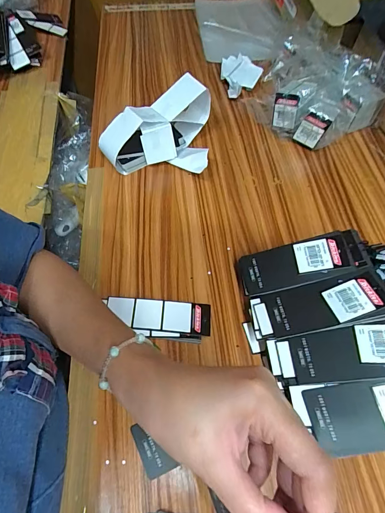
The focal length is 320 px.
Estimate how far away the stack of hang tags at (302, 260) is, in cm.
35.5
